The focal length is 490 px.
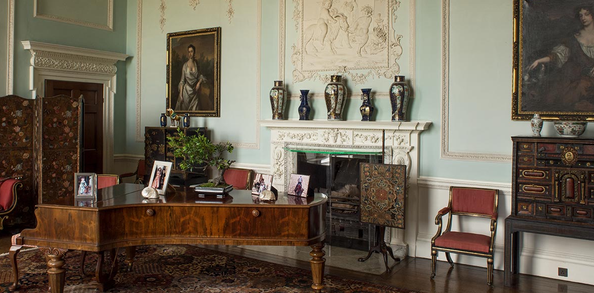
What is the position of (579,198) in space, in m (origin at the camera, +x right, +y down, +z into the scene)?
(2.67, 0.49, 4.93)

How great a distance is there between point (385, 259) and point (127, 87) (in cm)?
563

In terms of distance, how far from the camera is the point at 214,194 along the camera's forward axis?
14.9 feet

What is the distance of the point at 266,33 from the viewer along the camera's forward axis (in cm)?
724

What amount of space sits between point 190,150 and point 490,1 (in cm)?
390

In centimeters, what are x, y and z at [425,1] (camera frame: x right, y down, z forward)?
(156, -178, 610)

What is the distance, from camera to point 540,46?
5.49 metres

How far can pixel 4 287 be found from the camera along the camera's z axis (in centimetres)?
451

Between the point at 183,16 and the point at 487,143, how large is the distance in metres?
5.13

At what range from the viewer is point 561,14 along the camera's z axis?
212 inches

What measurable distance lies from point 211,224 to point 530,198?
3199 mm

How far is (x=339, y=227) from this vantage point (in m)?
6.60

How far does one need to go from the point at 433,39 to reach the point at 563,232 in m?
2.54

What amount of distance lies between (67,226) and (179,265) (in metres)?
1.80

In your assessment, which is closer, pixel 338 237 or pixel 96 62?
pixel 338 237

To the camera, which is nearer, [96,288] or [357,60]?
[96,288]

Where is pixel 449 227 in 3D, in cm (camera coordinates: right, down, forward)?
(171, 91, 575)

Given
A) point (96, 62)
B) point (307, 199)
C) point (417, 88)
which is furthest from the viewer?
point (96, 62)

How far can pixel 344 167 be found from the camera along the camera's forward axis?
6.61 meters

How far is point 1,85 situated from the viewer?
270 inches

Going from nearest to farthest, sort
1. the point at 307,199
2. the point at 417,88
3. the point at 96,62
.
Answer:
the point at 307,199, the point at 417,88, the point at 96,62

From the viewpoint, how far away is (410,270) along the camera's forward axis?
564cm
